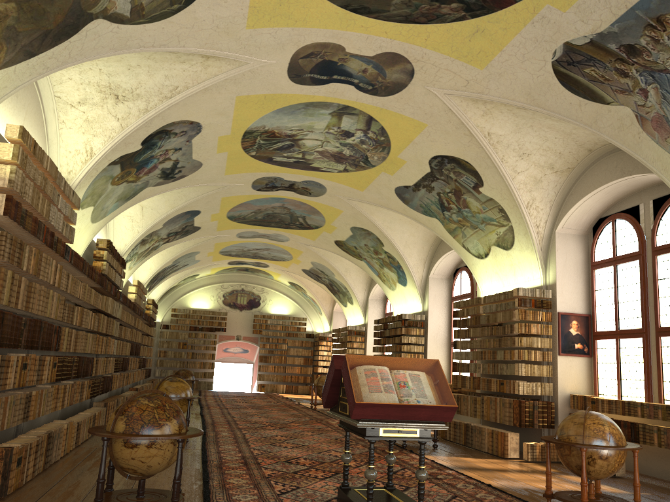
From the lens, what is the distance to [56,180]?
966cm

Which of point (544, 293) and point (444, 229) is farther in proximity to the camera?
point (444, 229)

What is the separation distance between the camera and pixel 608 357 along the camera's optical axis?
12937 mm

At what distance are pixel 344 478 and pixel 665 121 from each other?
7.37 meters

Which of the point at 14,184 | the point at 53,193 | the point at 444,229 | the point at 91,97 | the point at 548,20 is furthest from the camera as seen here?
the point at 444,229

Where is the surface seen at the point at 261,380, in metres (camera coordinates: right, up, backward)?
(-4.57, -7.35, -36.04)

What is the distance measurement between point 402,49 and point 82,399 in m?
10.5

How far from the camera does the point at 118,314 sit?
712 inches

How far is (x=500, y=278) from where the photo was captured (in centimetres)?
1586

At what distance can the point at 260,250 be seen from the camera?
2986cm

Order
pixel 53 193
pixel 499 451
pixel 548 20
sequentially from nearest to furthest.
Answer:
pixel 548 20, pixel 53 193, pixel 499 451

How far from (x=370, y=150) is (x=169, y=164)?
5095 millimetres

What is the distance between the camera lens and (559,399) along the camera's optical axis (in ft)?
43.1

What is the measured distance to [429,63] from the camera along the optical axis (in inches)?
420

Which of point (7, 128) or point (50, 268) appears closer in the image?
point (7, 128)

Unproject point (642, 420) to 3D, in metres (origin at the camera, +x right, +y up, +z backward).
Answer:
(6.27, -3.22, -11.81)

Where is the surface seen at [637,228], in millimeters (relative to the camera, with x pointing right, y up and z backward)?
(6444, 728, -12354)

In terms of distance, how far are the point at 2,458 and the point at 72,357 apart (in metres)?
5.34

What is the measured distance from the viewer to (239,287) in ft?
123

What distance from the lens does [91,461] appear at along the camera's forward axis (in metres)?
9.97

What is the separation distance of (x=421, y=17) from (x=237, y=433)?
10.5m

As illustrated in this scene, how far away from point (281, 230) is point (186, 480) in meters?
16.9

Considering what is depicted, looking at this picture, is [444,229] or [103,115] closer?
[103,115]
